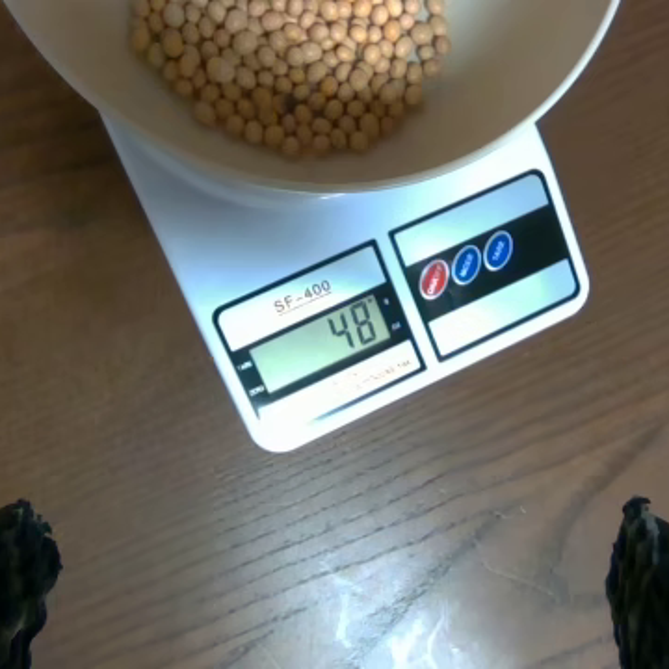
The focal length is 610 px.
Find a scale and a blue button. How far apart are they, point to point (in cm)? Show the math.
Scale: at (359, 290), depth ≈ 23.2 cm
Blue button: at (500, 248), depth ≈ 24.0 cm
Difference in the image plane ≈ 5.9 cm
Depth difference = 24.0 - 23.2 = 0.8 cm
Straight-line distance = √(difference in the image plane² + depth difference²) = √(5.9² + 0.8²) = 6.0 cm
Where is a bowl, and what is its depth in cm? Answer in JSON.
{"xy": [524, 39], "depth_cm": 18.3}
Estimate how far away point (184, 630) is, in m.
0.243
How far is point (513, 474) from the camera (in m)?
0.263
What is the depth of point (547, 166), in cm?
23.9
